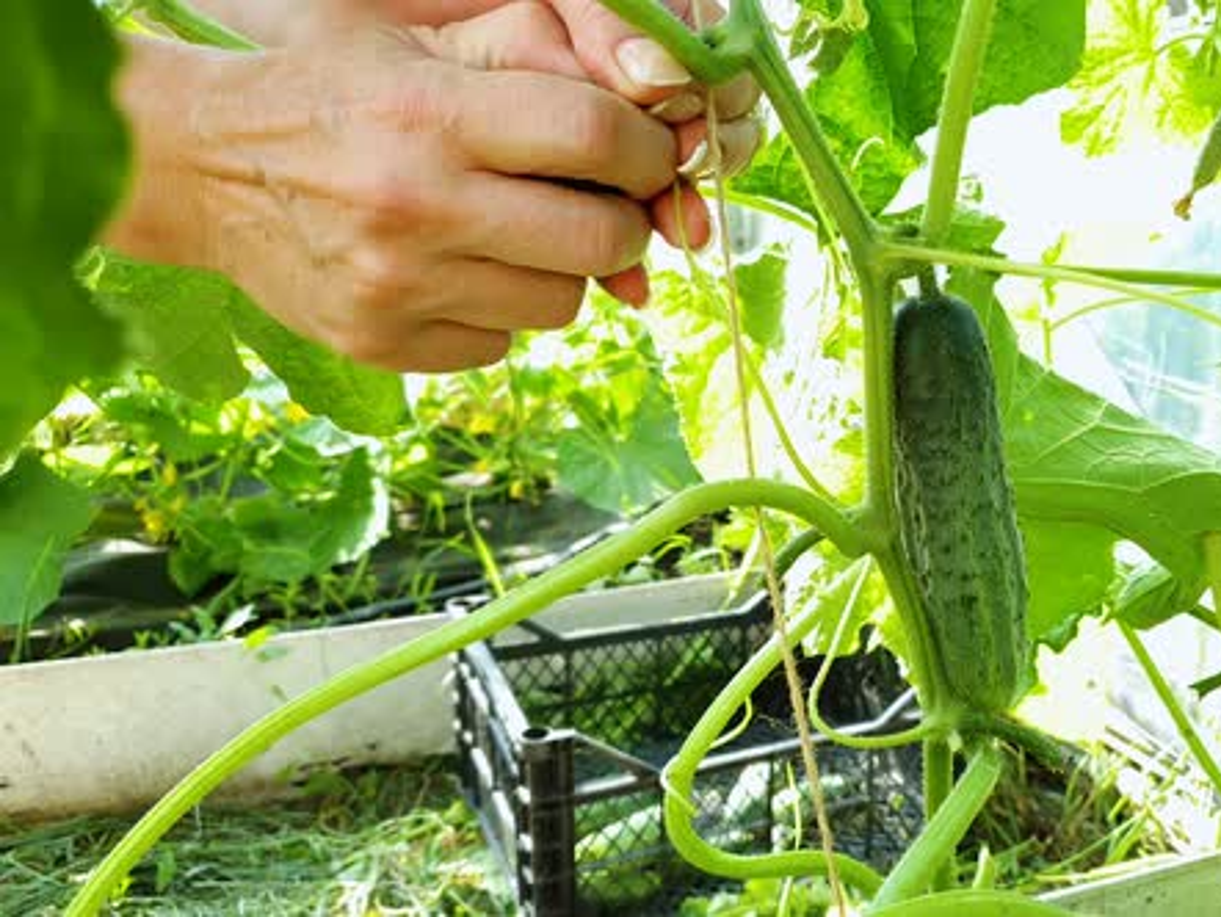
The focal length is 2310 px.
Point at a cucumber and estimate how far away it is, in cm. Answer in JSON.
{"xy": [959, 504], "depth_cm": 60.9}
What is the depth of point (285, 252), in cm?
60.1
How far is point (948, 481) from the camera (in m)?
0.610
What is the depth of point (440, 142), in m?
0.565
